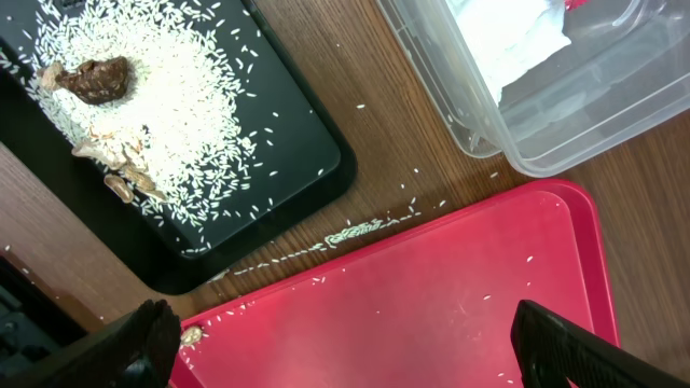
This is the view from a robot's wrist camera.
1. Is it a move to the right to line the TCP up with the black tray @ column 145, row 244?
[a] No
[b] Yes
[a] No
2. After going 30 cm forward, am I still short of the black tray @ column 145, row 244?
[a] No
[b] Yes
[a] No
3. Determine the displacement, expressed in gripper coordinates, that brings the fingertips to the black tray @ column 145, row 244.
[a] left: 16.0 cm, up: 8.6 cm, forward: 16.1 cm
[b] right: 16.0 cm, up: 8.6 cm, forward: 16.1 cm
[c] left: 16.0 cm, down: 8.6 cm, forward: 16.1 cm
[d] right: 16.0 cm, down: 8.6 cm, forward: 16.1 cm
[c] left: 16.0 cm, down: 8.6 cm, forward: 16.1 cm
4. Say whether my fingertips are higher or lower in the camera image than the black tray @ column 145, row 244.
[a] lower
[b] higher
[a] lower
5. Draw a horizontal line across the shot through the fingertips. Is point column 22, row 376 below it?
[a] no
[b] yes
[b] yes
